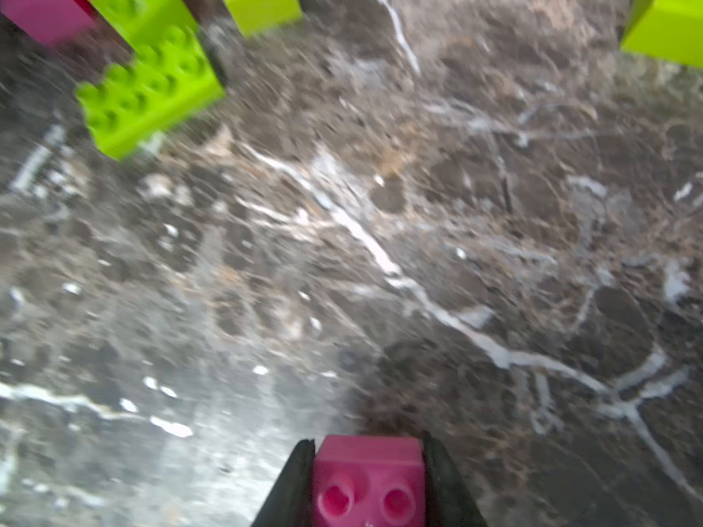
Query: What is the depth value of the surface at (x=422, y=453)? Tell me briefly.
Result: In camera coordinates, the surface at (x=422, y=453) has a depth of 0.085 metres.
Query: Distance of the surface at (x=572, y=315) from camera < 0.07 metres? Return a boolean.
Result: False
Query: I'd like the distance from the camera to the surface at (x=86, y=522). Tell me briefly.
Result: Relative to the camera, the surface at (x=86, y=522) sits at a depth of 0.131 metres.
Query: In this picture, how far from the camera is the surface at (x=212, y=122)? Tell me briefly.
Result: The surface at (x=212, y=122) has a depth from the camera of 0.156 metres.
Query: Please verify whether the lens is less than 0.1 metres from the surface at (x=62, y=124). Return a boolean.
Result: False
Query: Work out how far the surface at (x=138, y=374) is from the camera's viewpoint. Tell me briefly.
Result: Seen from the camera, the surface at (x=138, y=374) lies at a depth of 0.139 metres.
Query: Quick one: depth of the surface at (x=73, y=268)? Tell me briefly.
Result: The estimated depth of the surface at (x=73, y=268) from the camera is 0.154 metres.
